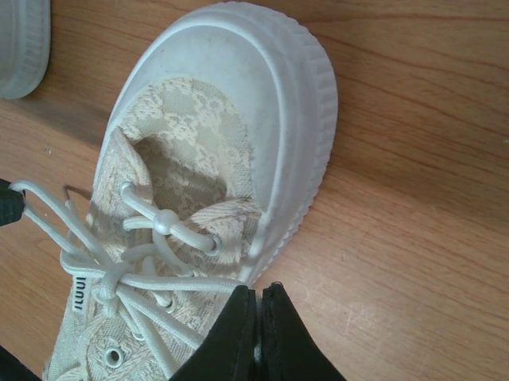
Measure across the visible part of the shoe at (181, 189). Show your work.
Real size ≈ 16.2 cm
Endpoints: (67, 304), (322, 49)
Size in pixels = √((322 - 67)² + (304 - 49)²) = 361 px
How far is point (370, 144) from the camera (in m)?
0.136
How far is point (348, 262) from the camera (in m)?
0.148
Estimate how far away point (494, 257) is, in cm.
12.4
